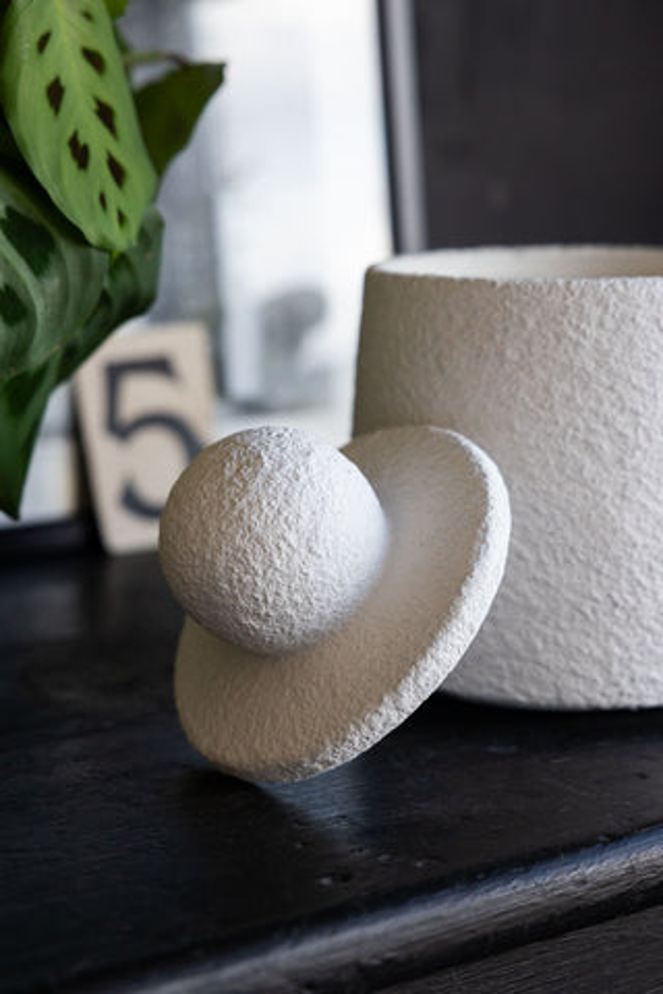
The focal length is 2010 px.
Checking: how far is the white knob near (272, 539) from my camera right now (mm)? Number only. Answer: 588
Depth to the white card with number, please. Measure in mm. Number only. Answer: 963
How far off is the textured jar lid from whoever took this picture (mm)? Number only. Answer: 600
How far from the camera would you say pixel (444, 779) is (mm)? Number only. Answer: 635
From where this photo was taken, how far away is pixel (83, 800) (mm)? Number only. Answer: 630
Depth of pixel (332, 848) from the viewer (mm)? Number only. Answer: 591
